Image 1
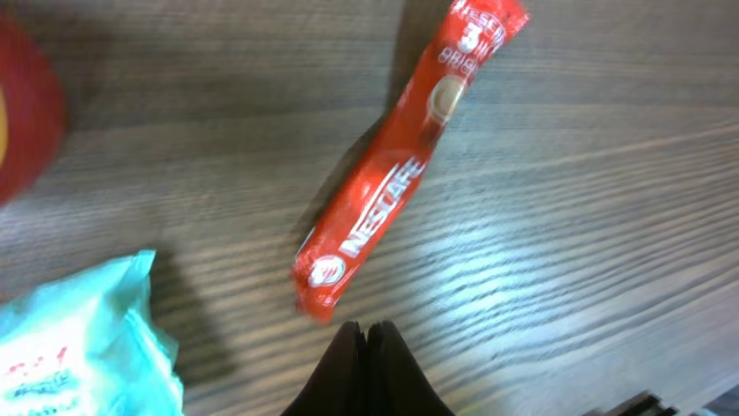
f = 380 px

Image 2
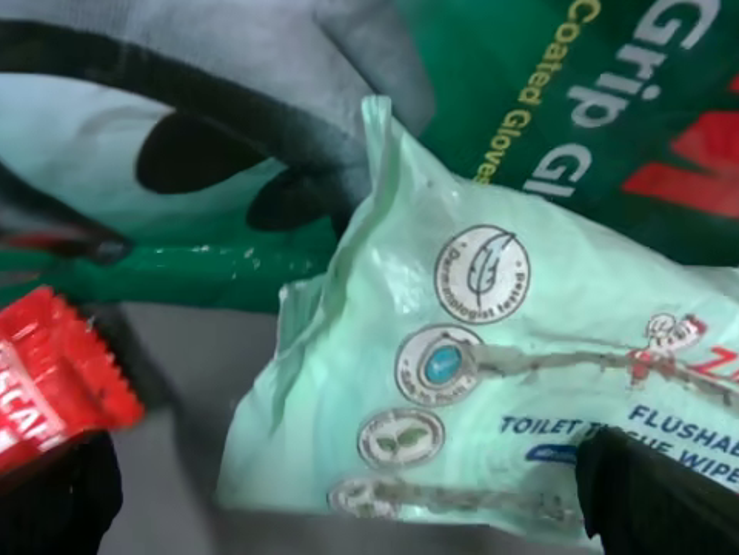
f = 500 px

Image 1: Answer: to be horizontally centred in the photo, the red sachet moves left.
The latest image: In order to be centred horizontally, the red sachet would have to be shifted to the right.
